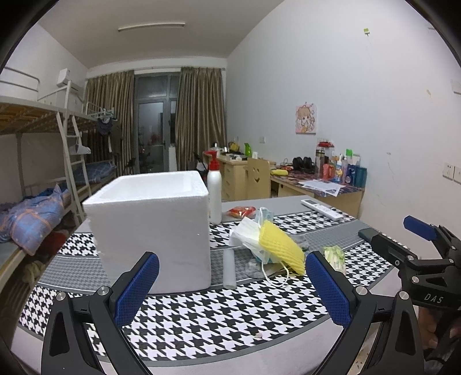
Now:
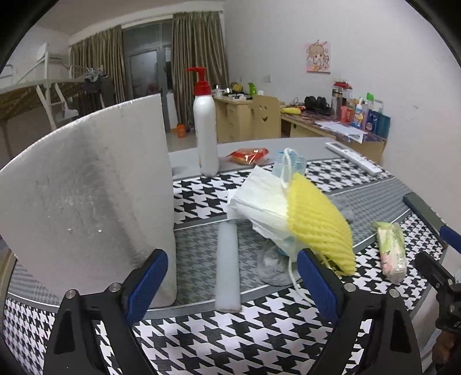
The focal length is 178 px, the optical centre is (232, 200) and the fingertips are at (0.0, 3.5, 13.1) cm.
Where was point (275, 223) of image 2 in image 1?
[254, 243]
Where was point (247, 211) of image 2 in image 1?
[240, 237]
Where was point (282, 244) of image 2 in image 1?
[257, 252]
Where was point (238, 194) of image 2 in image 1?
[235, 230]
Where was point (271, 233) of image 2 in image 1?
[252, 246]
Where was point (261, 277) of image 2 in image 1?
[247, 273]
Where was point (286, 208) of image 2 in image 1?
[259, 237]
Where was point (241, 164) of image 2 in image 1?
[236, 218]
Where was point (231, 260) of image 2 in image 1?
[231, 266]
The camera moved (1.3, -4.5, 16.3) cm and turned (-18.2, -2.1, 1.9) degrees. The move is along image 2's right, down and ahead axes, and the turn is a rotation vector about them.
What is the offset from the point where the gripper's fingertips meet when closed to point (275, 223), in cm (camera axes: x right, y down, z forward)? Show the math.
Same point in image 1: (254, 243)
Lens distortion: small
Without the rotation = (254, 243) rotated by (18.2, 2.1, -1.9) degrees = (261, 185)
Parallax in y = 185 - 223 = -38 px
Pixels from centre = 185 - 200 = -15 px
Depth = (focal length * move down - pixels from centre * move ahead) / parallax = (178 * (-4.5) - (-15) * 16.3) / (-38) = (-801 - (-244.5)) / (-38) = -556.5 / (-38) = 14.6 cm
Right of the camera = (x - centre x) * depth / focal length = (275 - 232) * 14.6 / 178 = 3.5 cm
Down from the camera = (y - centre y) * depth / focal length = (223 - 200) * 14.6 / 178 = 1.9 cm
Offset = (right, down, depth) - fingertips = (3.5, 1.9, 14.6) - (0.0, 3.5, 13.1) = (3.5, -1.6, 1.5) cm
Is that point where the fingertips would close? no
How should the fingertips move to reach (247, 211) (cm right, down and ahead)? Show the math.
Same point in image 1: (240, 237)
Lens distortion: small
Without the rotation = (240, 237) rotated by (18.2, 2.1, -1.9) degrees = (247, 179)
Parallax in y = 179 - 211 = -32 px
Pixels from centre = 179 - 200 = -21 px
Depth = (focal length * move down - pixels from centre * move ahead) / parallax = (178 * (-4.5) - (-21) * 16.3) / (-32) = (-801 - (-342.3)) / (-32) = -458.7 / (-32) = 14.3 cm
Right of the camera = (x - centre x) * depth / focal length = (247 - 232) * 14.3 / 178 = 1.2 cm
Down from the camera = (y - centre y) * depth / focal length = (211 - 200) * 14.3 / 178 = 0.9 cm
Offset = (right, down, depth) - fingertips = (1.2, 0.9, 14.3) - (0.0, 3.5, 13.1) = (1.2, -2.6, 1.2) cm
Is that point where the fingertips would close? no
